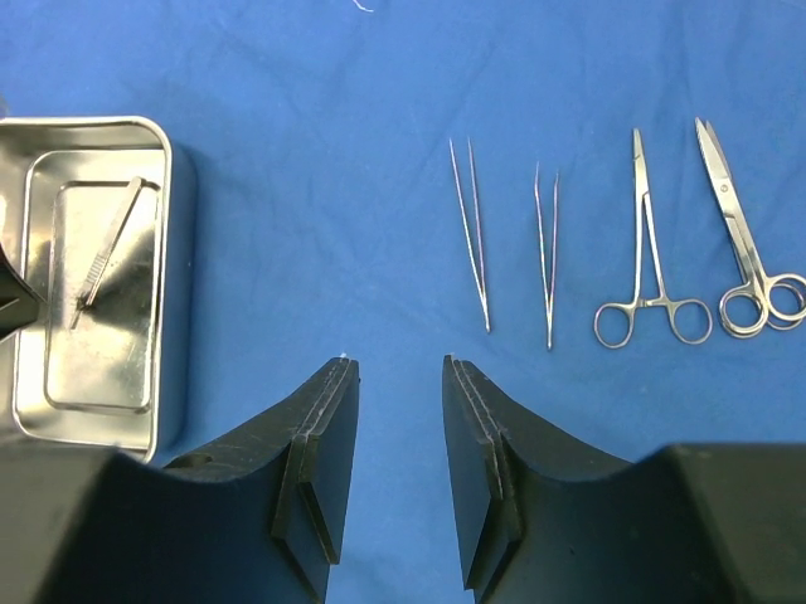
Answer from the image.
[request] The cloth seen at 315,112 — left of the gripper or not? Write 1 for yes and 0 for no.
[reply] 1
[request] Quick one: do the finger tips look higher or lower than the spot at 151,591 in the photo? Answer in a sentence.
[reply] The finger tips are higher in the photo.
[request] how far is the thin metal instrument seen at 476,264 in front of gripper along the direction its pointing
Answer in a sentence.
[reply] Counting only the direction the gripper points, the thin metal instrument seen at 476,264 is ahead of the jaw tips by 14.8 cm.
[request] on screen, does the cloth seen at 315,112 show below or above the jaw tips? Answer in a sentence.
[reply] In the camera image, the cloth seen at 315,112 is above the jaw tips.
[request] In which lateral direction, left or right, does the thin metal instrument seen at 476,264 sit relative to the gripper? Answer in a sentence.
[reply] To reach the thin metal instrument seen at 476,264, the hand has to go right.
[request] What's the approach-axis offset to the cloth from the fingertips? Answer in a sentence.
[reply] The forward distance from the fingertips along the tool axis to the cloth is 24.4 cm.
